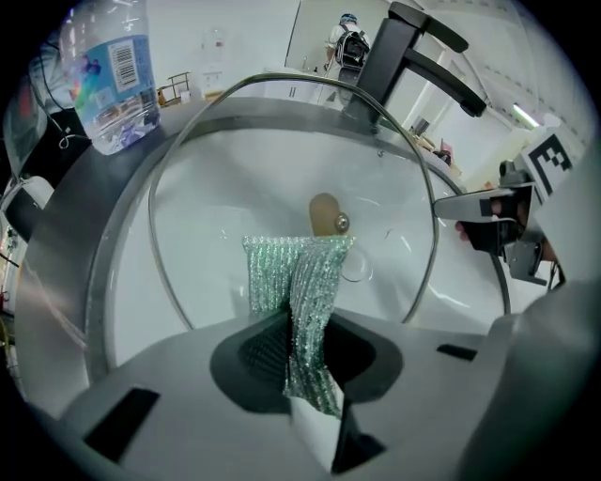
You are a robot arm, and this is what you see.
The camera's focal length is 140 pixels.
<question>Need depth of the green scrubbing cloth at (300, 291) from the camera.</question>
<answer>8.8 cm</answer>
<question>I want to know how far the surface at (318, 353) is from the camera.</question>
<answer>8.1 cm</answer>
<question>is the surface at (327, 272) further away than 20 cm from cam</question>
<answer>nope</answer>
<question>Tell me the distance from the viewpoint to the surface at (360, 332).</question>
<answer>6.1 cm</answer>
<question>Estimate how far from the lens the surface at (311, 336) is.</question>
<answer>8.0 cm</answer>
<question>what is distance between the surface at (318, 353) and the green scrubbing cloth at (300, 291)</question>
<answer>4.7 cm</answer>
